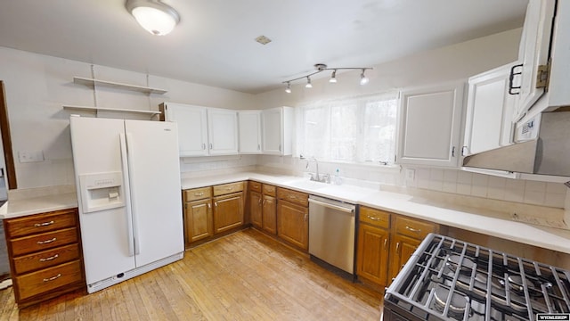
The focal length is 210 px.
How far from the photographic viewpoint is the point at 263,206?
3.27 m

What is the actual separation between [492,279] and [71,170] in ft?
12.7

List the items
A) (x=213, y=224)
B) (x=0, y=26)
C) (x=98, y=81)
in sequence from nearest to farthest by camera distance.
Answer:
(x=0, y=26) < (x=98, y=81) < (x=213, y=224)

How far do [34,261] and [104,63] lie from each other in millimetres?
2190

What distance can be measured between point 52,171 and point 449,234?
4202 mm

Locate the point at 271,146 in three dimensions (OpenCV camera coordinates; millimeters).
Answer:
(-240, -240, 3656)

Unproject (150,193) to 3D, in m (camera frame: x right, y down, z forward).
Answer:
(-1.53, 0.38, 2.39)

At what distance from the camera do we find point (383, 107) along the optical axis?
2553 millimetres

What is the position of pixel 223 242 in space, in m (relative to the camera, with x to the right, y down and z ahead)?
(-0.92, 1.22, 3.11)

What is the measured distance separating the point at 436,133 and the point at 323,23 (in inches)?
54.5

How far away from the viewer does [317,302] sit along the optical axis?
1978 mm

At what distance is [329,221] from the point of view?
236 centimetres

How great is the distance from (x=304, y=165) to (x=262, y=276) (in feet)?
5.78

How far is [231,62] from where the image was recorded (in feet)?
8.31

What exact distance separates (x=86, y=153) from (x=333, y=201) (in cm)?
252

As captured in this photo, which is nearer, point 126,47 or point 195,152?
point 126,47

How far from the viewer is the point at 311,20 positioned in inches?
64.8

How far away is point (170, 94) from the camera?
3.20 metres

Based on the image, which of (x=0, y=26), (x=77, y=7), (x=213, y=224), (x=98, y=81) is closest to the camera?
(x=77, y=7)

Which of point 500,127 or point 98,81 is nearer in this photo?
point 500,127

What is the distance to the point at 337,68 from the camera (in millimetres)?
2670

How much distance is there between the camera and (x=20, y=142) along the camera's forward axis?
224 centimetres

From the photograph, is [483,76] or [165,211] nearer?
[483,76]
